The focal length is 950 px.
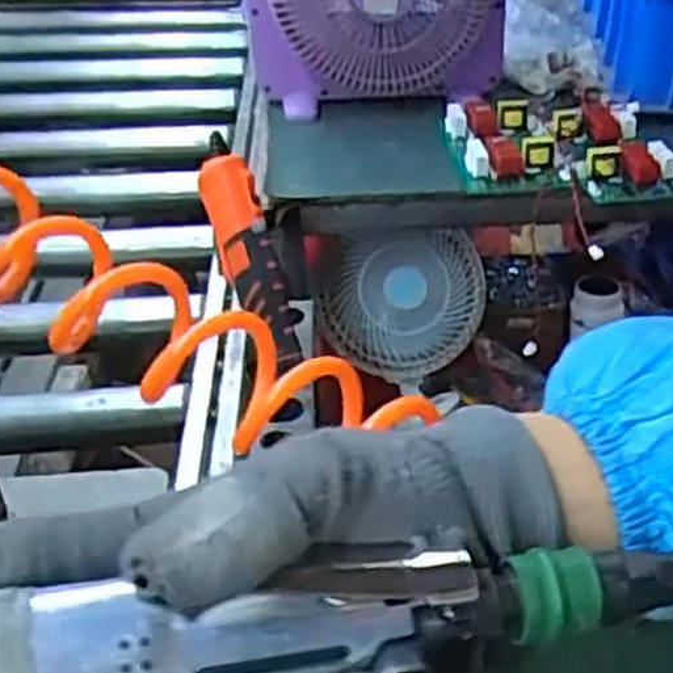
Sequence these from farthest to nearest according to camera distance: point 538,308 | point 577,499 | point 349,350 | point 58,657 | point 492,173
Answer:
point 538,308 > point 349,350 > point 492,173 > point 577,499 > point 58,657

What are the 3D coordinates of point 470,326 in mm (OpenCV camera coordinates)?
(172, -12, 1197)

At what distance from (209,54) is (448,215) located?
63.9 centimetres

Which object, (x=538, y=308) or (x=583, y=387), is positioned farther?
(x=538, y=308)

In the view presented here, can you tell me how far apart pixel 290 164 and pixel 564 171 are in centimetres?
29.4

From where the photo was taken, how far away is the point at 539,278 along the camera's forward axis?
147.5cm

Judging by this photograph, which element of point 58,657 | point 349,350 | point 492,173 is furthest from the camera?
point 349,350

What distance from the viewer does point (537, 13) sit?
1.318 m

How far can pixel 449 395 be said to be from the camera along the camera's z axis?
1.243 m

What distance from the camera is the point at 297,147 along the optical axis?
1.105 meters

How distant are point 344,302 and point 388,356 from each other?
3.70 inches

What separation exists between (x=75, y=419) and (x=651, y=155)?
650 mm

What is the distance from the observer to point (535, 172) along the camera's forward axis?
3.332 feet

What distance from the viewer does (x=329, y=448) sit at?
24.3 cm

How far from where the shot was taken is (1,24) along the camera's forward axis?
1600 mm

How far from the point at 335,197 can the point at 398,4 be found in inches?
9.77

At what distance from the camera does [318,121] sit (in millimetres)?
1172

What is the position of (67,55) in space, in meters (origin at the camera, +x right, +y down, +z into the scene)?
(-0.380, -0.403, 1.506)

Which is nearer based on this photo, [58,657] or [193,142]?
[58,657]

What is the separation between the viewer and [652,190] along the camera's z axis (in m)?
0.989

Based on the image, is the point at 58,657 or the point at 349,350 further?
the point at 349,350

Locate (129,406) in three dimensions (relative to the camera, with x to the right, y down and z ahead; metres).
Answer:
(-0.164, 0.059, 0.806)

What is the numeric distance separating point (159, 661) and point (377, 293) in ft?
3.056
